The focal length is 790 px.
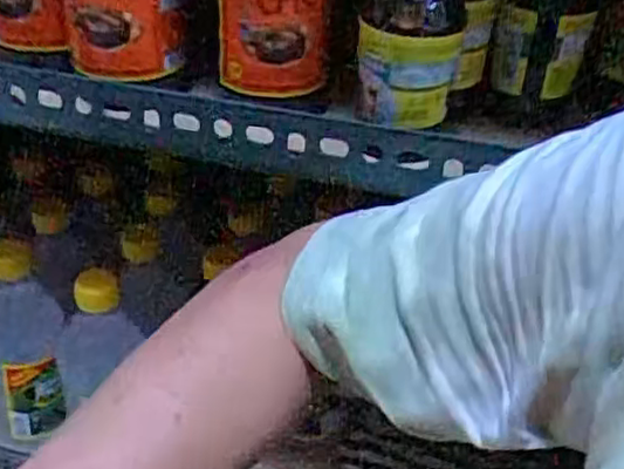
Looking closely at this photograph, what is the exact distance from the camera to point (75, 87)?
15.82 inches

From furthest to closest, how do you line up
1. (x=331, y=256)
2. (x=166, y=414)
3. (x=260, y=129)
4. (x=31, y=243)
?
(x=31, y=243), (x=260, y=129), (x=331, y=256), (x=166, y=414)

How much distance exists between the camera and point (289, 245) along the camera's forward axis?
38.7cm

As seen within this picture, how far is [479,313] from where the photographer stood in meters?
0.294

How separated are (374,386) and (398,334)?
0.082ft

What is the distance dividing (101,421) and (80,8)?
0.671ft

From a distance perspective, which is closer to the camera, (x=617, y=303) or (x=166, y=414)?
(x=617, y=303)

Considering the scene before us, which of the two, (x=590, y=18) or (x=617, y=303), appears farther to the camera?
(x=590, y=18)

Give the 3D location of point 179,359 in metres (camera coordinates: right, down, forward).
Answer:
(-0.054, 0.051, 0.322)

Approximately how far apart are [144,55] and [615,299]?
0.836 feet

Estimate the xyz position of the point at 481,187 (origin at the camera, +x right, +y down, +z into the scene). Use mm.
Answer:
(65, -18, 307)

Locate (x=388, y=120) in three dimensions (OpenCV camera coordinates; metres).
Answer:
(0.036, -0.053, 0.373)

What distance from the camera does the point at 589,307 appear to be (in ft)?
0.808

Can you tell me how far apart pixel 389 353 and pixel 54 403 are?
0.366m

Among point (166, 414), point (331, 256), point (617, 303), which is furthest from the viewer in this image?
point (331, 256)

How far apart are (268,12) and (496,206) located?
0.498 ft

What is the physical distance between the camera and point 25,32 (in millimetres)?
421

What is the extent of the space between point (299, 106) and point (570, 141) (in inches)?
5.95

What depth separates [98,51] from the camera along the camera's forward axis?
1.315 ft

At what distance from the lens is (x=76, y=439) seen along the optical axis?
0.300 metres

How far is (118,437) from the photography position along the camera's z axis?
0.297 meters

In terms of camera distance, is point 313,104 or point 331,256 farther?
point 313,104

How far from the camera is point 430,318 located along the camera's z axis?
30.8 cm
